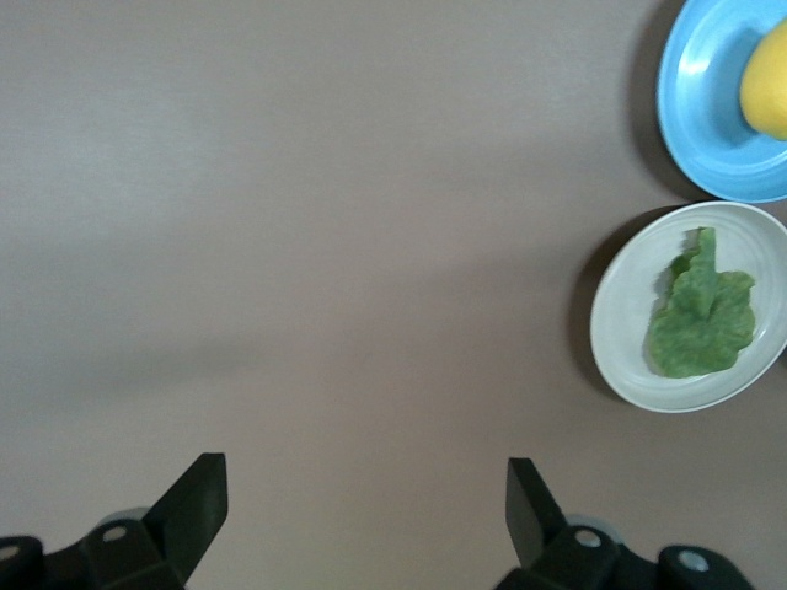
Q1. How should I move, left or right, to get my gripper in line with the lemon at pixel (x=764, y=85)?
A1. right

Q2. How should I move, left or right, to get my gripper in line with the blue plate at pixel (x=731, y=160)?
A2. right

Q3. Robot, how far up or down in your own frame do you need to shift to line up with the blue plate at pixel (x=731, y=160), in cm? Count up as positive.
A3. +16.0

Q4. Is the gripper going to be short of the blue plate at pixel (x=731, y=160) even after moving 40 cm in the direction it points?
A4. no

Q5. 10 cm forward along the gripper axis — would that still leave it short of the lemon at pixel (x=764, y=85)?
A5. yes

